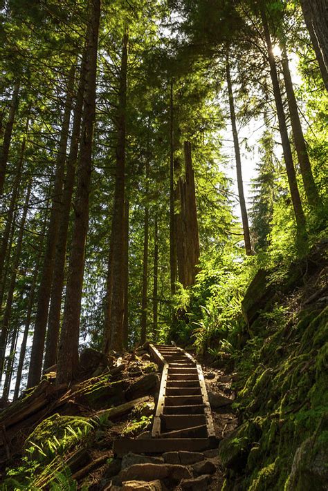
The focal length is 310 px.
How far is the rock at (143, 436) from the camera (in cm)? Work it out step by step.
Edges: (136, 436), (151, 434)
True size ≈ 21.8 cm
Size in the image = √((151 − 136)² + (436 − 434)²) = 15 px
Distance from the camera = focal length × true size ÷ size in the image = 310 × 21.8 ÷ 15 = 450.5 cm
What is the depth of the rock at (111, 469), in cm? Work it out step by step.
Edges: (118, 459), (109, 477)
True size ≈ 27.0 cm
Size in the image = √((118 − 109)² + (477 − 459)²) = 20 px
Distance from the camera = focal length × true size ÷ size in the image = 310 × 27.0 ÷ 20 = 418.5 cm
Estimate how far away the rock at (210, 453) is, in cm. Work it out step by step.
Edges: (203, 454), (218, 451)
True size ≈ 19.2 cm
Size in the image = √((218 − 203)² + (454 − 451)²) = 15 px
Distance from the camera = focal length × true size ÷ size in the image = 310 × 19.2 ÷ 15 = 396.8 cm
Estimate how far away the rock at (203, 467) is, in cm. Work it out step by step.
Edges: (192, 468), (215, 467)
True size ≈ 27.2 cm
Size in the image = √((215 − 192)² + (468 − 467)²) = 23 px
Distance from the camera = focal length × true size ÷ size in the image = 310 × 27.2 ÷ 23 = 366.6 cm
